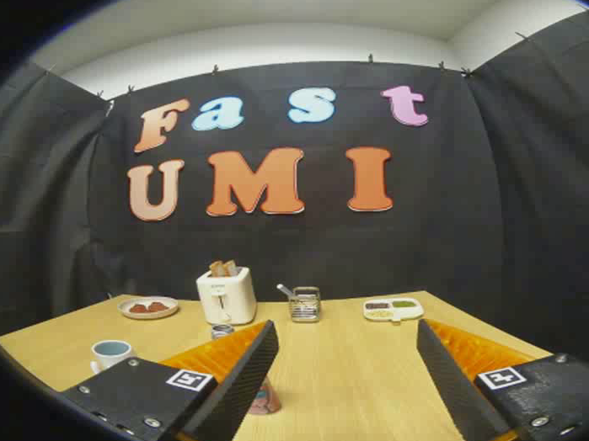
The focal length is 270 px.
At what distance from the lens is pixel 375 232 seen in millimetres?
945

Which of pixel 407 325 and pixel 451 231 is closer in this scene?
pixel 407 325

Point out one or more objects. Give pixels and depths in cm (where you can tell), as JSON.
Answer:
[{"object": "white divided dish", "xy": [393, 309], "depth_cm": 74.0}, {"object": "small metal holder", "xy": [304, 304], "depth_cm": 73.6}, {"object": "white cup", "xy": [111, 353]}, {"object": "wooden table", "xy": [341, 386], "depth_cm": 37.4}, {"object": "white toaster", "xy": [226, 295], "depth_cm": 72.4}]

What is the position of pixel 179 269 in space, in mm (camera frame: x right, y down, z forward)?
(-465, 218, 991)

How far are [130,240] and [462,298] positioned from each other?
141.6 cm

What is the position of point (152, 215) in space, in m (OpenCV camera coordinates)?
(-0.590, -0.023, 1.009)

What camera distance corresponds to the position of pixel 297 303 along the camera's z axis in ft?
2.420

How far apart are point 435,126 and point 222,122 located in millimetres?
880

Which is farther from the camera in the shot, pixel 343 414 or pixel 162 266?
pixel 162 266

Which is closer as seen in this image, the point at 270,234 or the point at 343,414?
the point at 343,414

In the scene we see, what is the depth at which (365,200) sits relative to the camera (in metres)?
0.954

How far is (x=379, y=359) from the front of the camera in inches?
18.01

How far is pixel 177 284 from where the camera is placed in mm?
989

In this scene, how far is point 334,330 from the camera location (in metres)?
0.648

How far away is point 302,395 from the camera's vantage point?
35.6 centimetres

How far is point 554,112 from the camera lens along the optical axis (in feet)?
1.835

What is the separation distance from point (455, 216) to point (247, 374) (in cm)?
105.6

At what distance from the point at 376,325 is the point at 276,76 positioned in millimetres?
1142
